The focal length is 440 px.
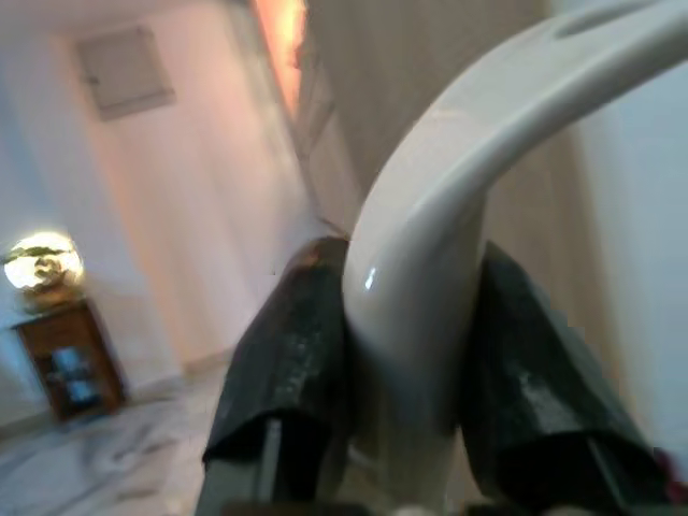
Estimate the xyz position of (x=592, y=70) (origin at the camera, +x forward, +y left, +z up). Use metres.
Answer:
(0.070, -0.040, 0.029)

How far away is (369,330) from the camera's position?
6.3 centimetres

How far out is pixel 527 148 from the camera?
7.8cm

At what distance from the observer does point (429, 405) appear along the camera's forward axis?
2.66 inches

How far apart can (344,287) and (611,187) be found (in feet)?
2.82

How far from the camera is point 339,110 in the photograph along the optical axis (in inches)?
32.96

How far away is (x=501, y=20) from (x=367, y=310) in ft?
3.06

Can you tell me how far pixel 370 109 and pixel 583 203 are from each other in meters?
0.46

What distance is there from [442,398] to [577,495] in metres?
0.04

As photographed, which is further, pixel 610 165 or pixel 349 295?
pixel 610 165

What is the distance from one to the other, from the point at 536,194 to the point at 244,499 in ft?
2.87

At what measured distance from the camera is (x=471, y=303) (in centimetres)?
6.3

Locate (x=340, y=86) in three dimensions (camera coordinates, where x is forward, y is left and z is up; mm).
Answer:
(837, 8, 317)

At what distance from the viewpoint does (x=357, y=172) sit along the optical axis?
2.734 ft

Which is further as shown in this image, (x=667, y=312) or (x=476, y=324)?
(x=667, y=312)

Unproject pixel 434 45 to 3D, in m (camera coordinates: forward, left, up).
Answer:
(0.833, -0.173, 0.394)

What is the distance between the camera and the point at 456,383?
0.221 feet

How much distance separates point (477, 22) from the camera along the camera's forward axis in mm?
828

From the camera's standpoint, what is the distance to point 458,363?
2.59 inches
